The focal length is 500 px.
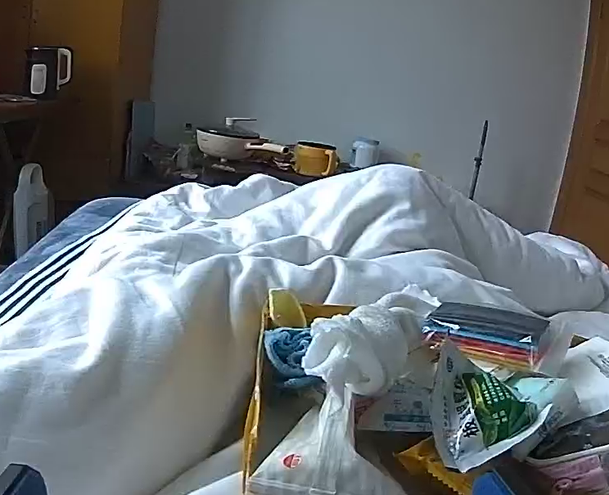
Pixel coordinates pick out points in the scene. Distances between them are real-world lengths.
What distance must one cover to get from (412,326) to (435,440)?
0.262 feet

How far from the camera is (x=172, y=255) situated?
1.896ft

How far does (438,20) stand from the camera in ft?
8.054

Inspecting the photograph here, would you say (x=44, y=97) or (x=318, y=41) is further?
(x=318, y=41)

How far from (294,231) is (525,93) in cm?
235.4

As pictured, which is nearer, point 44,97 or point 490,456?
point 490,456

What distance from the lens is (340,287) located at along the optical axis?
404mm

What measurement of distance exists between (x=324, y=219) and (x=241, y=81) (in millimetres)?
2012

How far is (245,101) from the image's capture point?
8.526ft

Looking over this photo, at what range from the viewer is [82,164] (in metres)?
2.124

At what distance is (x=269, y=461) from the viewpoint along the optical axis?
20.7 centimetres

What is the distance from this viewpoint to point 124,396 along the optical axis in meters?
0.256

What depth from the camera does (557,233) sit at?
2680 millimetres

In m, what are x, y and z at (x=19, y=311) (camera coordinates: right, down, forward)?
(-0.406, 0.081, 0.635)

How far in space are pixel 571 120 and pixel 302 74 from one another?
1.562 metres

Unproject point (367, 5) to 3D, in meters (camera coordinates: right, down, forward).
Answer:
(0.351, -1.287, 2.442)

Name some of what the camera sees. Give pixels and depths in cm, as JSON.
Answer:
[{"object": "crumpled white cloth", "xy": [366, 339], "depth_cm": 23.7}, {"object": "wardrobe", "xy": [92, 24], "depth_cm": 194.5}, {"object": "flat white bag", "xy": [321, 474], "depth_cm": 19.6}, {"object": "blue cloth", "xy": [288, 352], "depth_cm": 25.4}, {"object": "green-and-white pouch", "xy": [480, 417], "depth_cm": 22.7}, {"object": "white duvet", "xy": [116, 368], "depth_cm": 26.6}]

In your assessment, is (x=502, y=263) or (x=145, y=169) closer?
(x=502, y=263)
